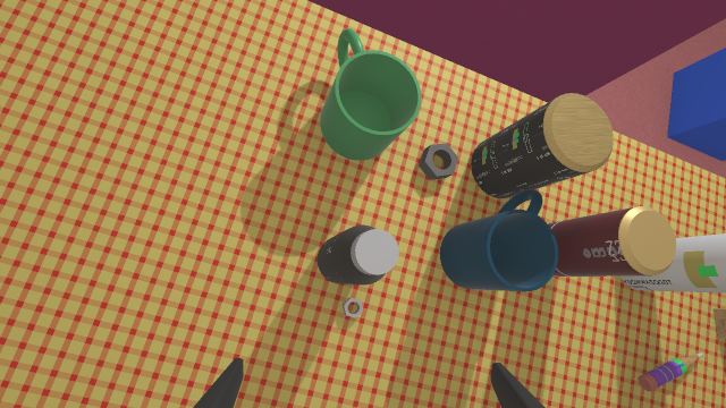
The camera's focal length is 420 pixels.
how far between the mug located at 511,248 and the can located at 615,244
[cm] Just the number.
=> 10.2
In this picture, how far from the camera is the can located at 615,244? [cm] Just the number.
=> 31.3
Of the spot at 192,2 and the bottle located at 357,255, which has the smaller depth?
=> bottle located at 357,255
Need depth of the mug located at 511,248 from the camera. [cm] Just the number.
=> 40.2
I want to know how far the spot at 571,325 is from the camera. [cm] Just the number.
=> 43.5
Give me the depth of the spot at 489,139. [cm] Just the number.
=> 41.2
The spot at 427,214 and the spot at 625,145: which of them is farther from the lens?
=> spot at 625,145
